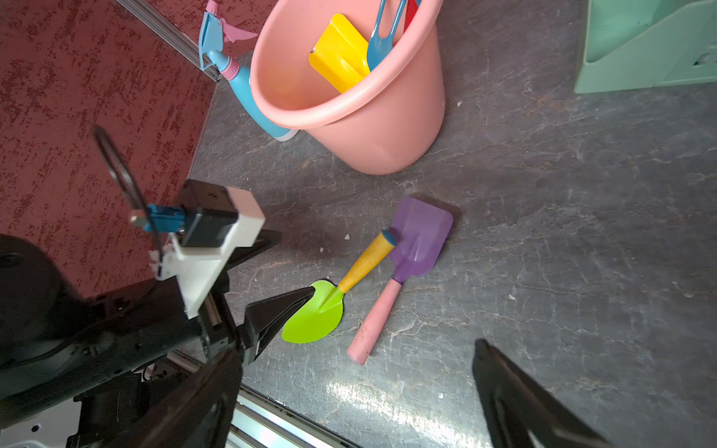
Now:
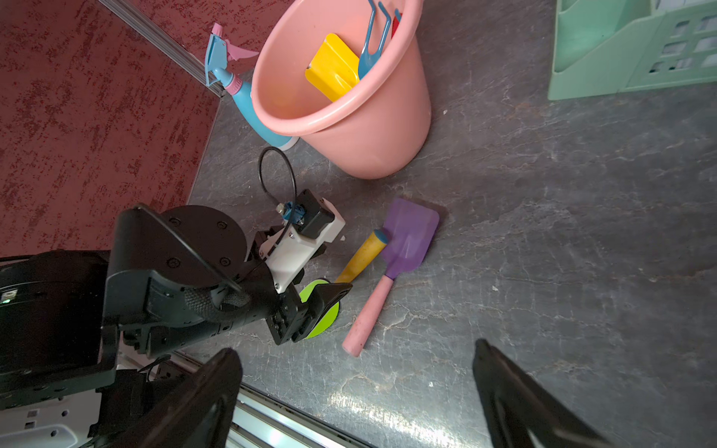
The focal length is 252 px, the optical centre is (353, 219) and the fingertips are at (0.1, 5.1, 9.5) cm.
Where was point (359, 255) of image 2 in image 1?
[366, 256]
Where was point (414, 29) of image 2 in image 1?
[434, 16]
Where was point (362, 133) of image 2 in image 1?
[371, 127]
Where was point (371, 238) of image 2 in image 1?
[378, 238]
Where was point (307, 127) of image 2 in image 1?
[312, 120]
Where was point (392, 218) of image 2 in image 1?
[401, 218]
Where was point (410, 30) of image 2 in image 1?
[430, 17]
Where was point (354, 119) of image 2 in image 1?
[363, 113]
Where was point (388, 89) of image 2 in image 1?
[402, 81]
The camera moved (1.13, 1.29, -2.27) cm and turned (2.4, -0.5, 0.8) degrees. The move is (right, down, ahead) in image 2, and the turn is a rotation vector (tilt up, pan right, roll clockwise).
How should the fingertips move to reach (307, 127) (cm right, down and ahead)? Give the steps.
In image 1: (312, 120)
Lens distortion: small
Without the rotation = (312, 120) rotated by (-2.4, 0.5, -0.8) degrees = (314, 133)
Disparity in x = 314 - 307 = 7 px, too small to triangulate
Estimated depth ~ 24.7 cm
Right of the camera ~ -4.5 cm
Down from the camera ~ -8.4 cm
From the fingertips = (right, down, depth) - fingertips = (-4.5, -8.4, 24.7) - (0.1, 5.1, 9.5) = (-4.6, -13.5, 15.2) cm
Between the fingers? no
